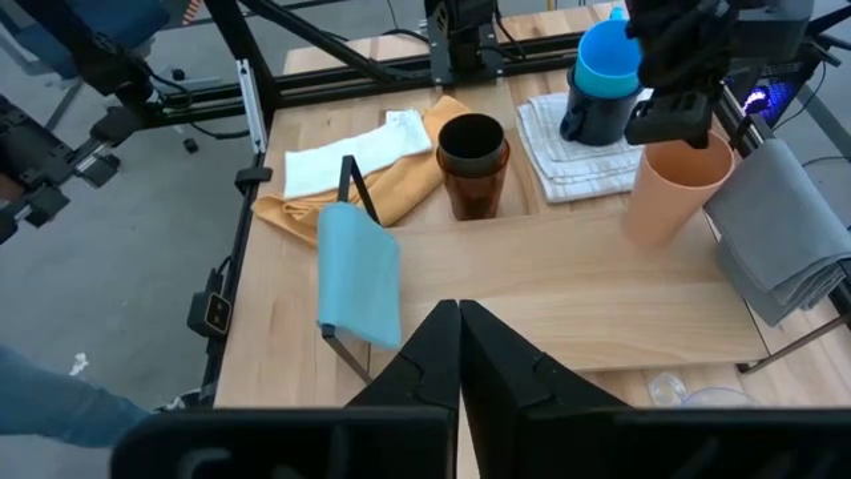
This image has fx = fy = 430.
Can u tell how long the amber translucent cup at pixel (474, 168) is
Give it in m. About 0.134 meters.
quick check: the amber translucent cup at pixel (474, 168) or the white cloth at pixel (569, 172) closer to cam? The amber translucent cup.
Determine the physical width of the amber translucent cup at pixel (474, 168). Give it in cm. About 7.9 centimeters.
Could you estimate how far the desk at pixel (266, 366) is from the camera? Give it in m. About 0.528 meters.
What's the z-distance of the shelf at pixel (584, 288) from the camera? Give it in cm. About 48.9 centimeters.
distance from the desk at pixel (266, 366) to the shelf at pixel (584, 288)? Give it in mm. About 391 millimeters.
